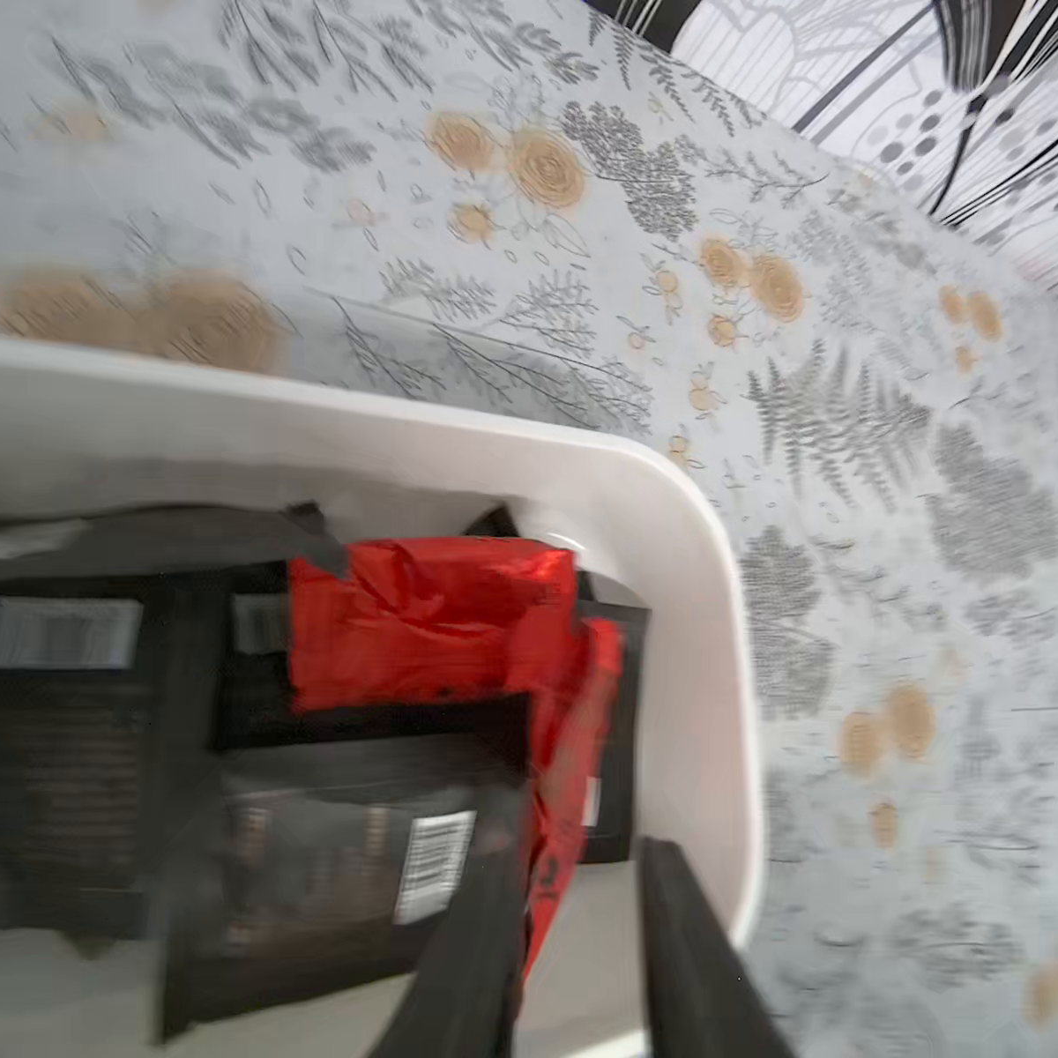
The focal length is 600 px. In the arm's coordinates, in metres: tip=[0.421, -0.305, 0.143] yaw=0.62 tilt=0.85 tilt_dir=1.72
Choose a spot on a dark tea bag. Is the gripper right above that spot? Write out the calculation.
Dark tea bag: pixel (51, 711)
Where the gripper would land: (437, 803)
Offset right in the picture ≈ -0.091 m
Offset up in the picture ≈ 0.023 m
Picture right, in the arm's axes = (cos(yaw), sin(yaw)) = (cos(0.62), sin(0.62)) = (0.814, 0.581)
Picture up, in the arm's axes = (-sin(yaw), cos(yaw)) = (-0.581, 0.814)
Move = offset right × picture right + offset up × picture up = -0.091 × (0.814, 0.581) + 0.023 × (-0.581, 0.814) = (-0.087, -0.034) m
Target = tip + move = (0.421, -0.305) + (-0.087, -0.034) = (0.334, -0.339) m
Distance to move = √((-0.087)² + (-0.034)²) = 0.093 m
Lined up (within 0.02 m)? 0.093 ≥ 0.02, so no
